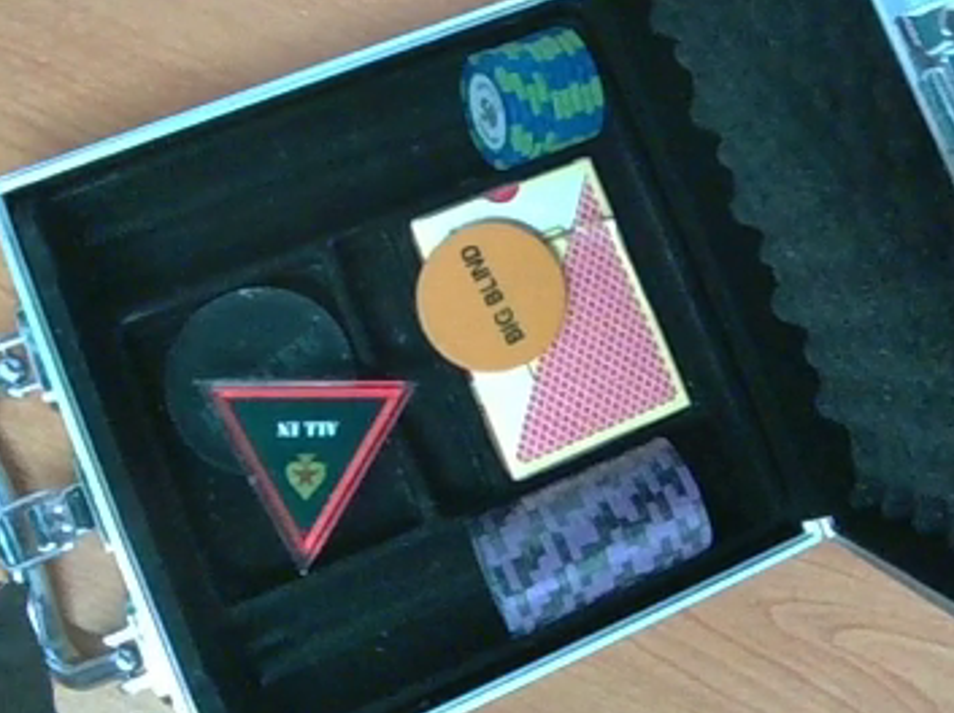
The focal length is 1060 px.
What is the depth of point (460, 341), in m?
0.342
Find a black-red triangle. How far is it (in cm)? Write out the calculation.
Position in the image: (306, 441)
Edges: (308, 382), (308, 565)
Size in pixels = 565 − 382 = 183 px
Real size ≈ 5.8 cm
Depth = focal length × real size / size in pixels = 1060 × 5.8 / 183 = 33.6 cm
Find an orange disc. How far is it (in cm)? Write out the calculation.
Position in the image: (493, 293)
Edges: (417, 295), (566, 295)
Size in pixels = 566 − 417 = 149 px
Real size ≈ 4.9 cm
Depth = focal length × real size / size in pixels = 1060 × 4.9 / 149 = 34.9 cm
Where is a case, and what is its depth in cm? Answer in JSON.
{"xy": [944, 287], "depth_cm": 21.1}
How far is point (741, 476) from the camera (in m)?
0.350
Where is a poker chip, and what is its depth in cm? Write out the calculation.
Position in the image: (531, 93)
Edges: (514, 41), (551, 153)
Size in pixels = √((551 − 514)² + (153 − 41)²) = 118 px
Real size ≈ 3.9 cm
Depth = focal length × real size / size in pixels = 1060 × 3.9 / 118 = 35.0 cm
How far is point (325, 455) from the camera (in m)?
0.340
